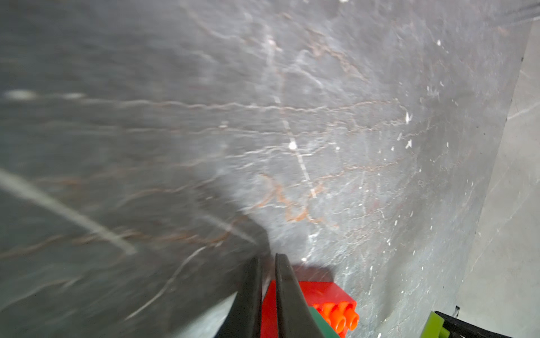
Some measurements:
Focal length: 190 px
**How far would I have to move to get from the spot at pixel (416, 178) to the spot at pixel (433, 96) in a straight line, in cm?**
Roughly 7.8 cm

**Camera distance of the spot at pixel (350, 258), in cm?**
Roughly 14.8 cm

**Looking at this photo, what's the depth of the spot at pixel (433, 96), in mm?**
Roughly 184 mm

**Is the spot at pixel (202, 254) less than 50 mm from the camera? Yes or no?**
No

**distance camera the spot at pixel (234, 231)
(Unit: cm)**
Roughly 8.6 cm

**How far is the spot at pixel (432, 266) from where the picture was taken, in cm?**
Roughly 29.1 cm

